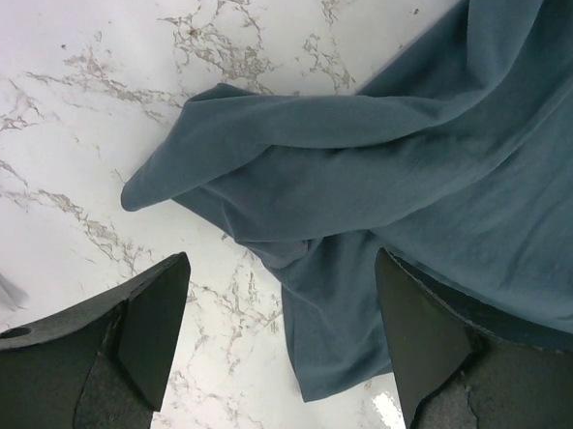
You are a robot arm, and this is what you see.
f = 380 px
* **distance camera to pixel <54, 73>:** 26 cm
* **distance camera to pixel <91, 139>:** 27 cm
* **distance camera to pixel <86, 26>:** 25 cm
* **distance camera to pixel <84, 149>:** 27 cm
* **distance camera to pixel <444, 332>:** 9 cm
